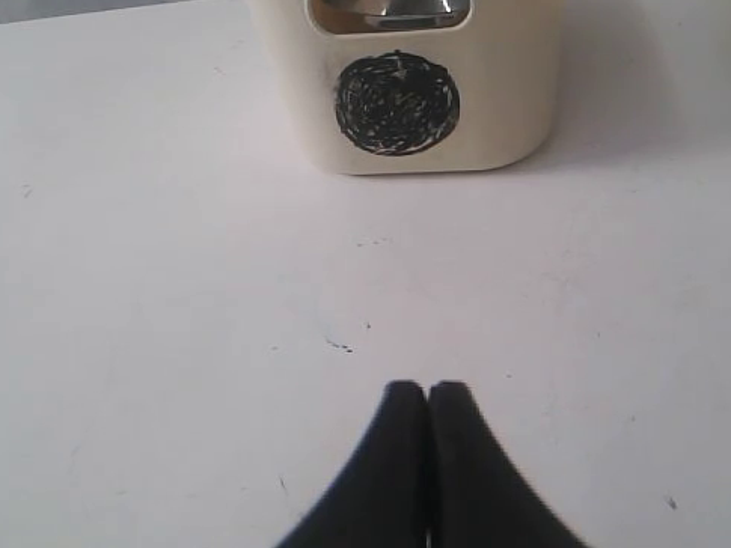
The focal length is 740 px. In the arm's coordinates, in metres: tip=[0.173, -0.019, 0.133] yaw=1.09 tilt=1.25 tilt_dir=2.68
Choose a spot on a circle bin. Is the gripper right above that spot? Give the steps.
Circle bin: at (516, 60)
Spot straight below the gripper: below the image
Offset right in the image ≈ 0.045 m
Offset up in the image ≈ 0.277 m
Image right, in the arm's axes = (cos(yaw), sin(yaw)) = (cos(1.09), sin(1.09)) = (0.462, 0.887)
Image up, in the arm's axes = (-sin(yaw), cos(yaw)) = (-0.887, 0.462)
Move = offset right × image right + offset up × image up = 0.045 × (0.462, 0.887) + 0.277 × (-0.887, 0.462) = (-0.225, 0.168) m
New position = tip + move = (0.173, -0.019) + (-0.225, 0.168) = (-0.052, 0.149) m
Length of the move = √((-0.225)² + 0.168²) = 0.281 m
Lined up (within 0.02 m)? 0.281 ≥ 0.02, so no
